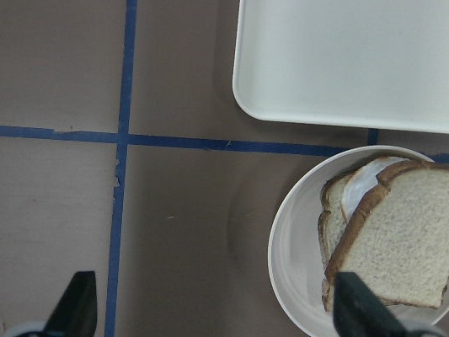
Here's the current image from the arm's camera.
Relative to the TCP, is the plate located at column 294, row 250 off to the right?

yes

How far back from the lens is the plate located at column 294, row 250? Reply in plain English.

The camera sees the plate located at column 294, row 250 at a depth of 15.0 in.

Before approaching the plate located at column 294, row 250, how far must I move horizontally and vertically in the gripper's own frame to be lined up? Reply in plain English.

In the gripper frame, pointing the fingers straight at the plate located at column 294, row 250 calls for a shift of 3.8 in to the right and 2.9 in down.

